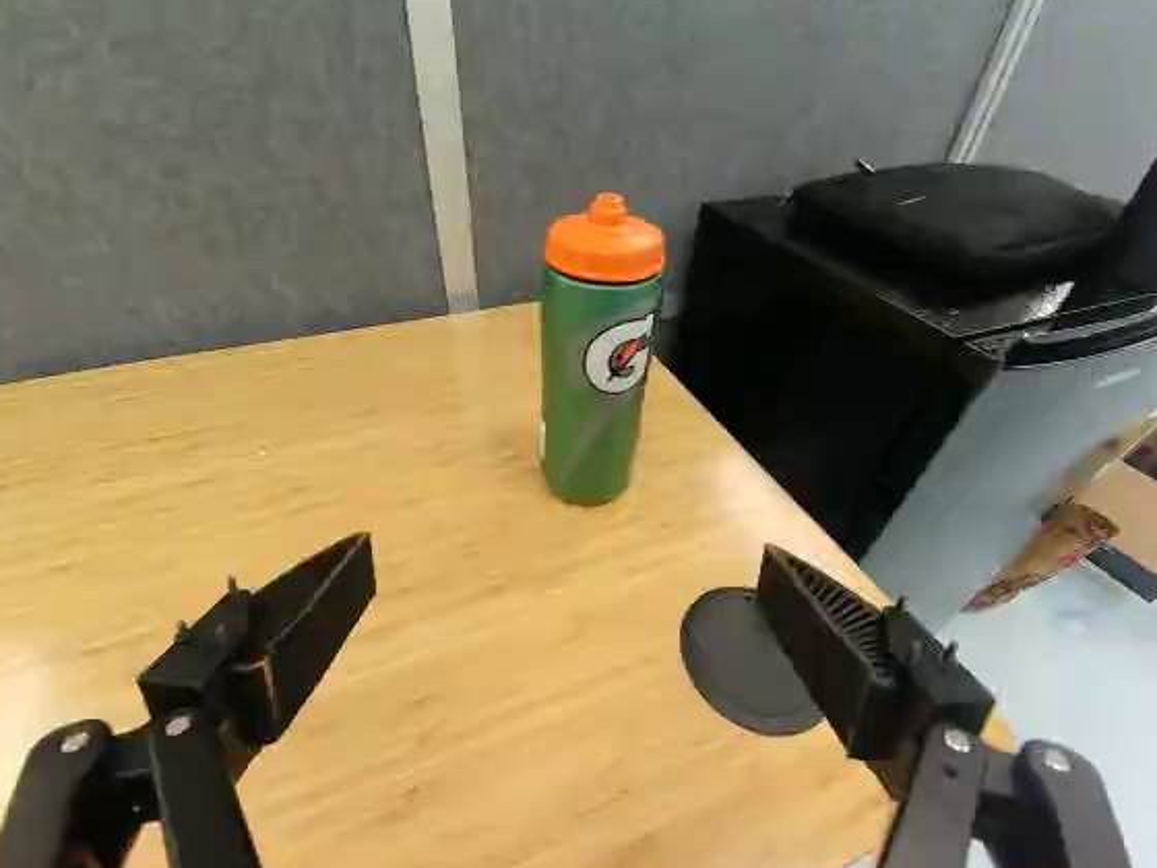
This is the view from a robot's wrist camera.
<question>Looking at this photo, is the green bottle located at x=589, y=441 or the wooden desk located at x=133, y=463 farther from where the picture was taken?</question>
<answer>The wooden desk.</answer>
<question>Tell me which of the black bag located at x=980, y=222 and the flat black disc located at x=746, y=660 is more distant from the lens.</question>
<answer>The black bag.</answer>
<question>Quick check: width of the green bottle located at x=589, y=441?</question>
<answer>2.9 inches.</answer>
